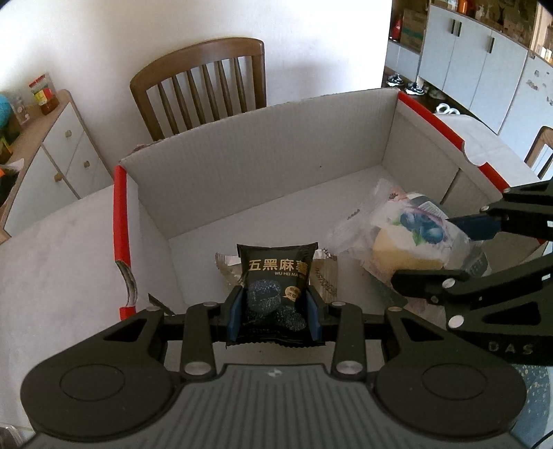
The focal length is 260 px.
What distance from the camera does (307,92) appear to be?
97.9 centimetres

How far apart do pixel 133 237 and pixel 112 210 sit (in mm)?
188

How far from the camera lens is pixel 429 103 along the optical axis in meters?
1.87

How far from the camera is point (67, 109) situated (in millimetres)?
571

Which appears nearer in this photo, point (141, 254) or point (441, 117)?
point (141, 254)

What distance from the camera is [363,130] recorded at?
0.25 m

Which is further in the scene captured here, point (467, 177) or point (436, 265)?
point (467, 177)

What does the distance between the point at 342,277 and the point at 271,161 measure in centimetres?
12.5

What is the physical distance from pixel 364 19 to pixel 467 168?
39.40 inches

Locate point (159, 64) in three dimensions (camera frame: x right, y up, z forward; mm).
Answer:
(-344, 498, 604)

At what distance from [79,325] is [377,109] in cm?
38.4

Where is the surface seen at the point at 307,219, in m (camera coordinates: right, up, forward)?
(0.034, 0.011, 0.263)

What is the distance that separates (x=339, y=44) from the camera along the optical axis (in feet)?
2.71

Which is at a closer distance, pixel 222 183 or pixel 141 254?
pixel 141 254

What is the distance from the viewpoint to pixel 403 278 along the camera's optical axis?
0.14m

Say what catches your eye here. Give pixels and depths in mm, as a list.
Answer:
- black sesame mochi packet (277, 287): 137 mm
- cardboard box (263, 145): 217 mm

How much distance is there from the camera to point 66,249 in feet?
0.84

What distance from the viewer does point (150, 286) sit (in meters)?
0.15
